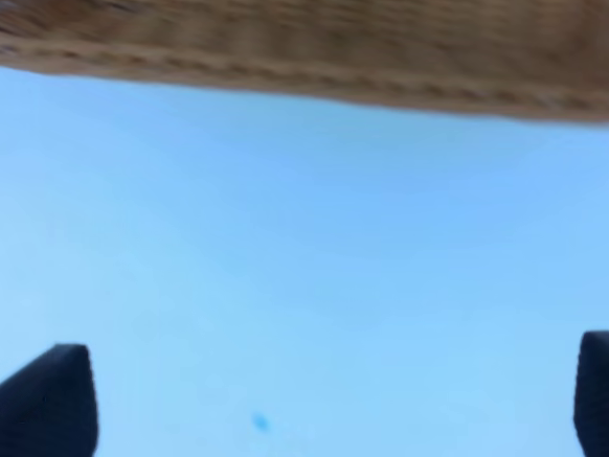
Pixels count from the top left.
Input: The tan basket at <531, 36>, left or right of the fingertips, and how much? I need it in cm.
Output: 9.7 cm to the right
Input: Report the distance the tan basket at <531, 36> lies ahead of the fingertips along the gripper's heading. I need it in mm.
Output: 203 mm
